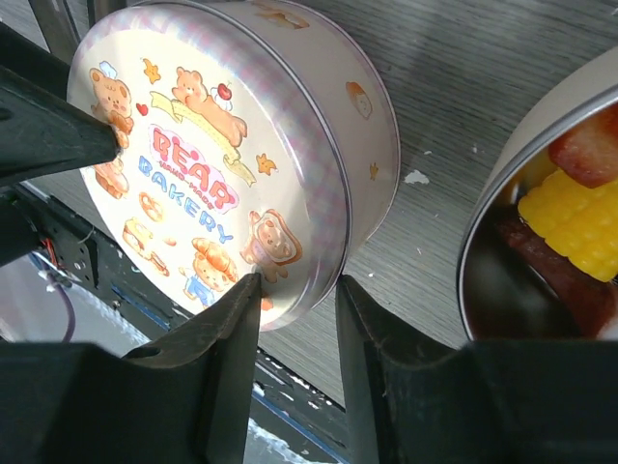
The distance between the lens and the point at [580, 257] is 0.112 m.
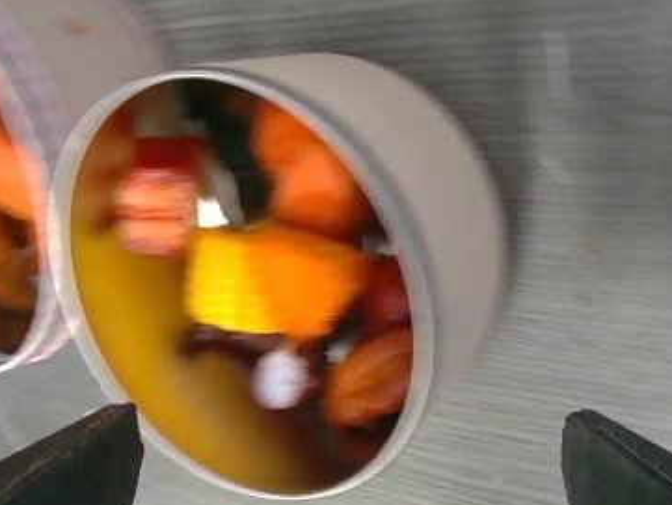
The distance between the lens and the point at [82, 239] is 0.214 m.
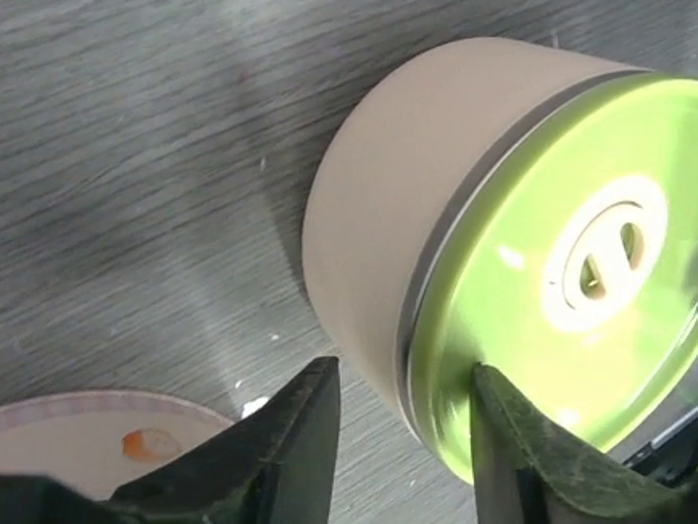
The distance between the lens and the point at [677, 315] is 0.177 m.
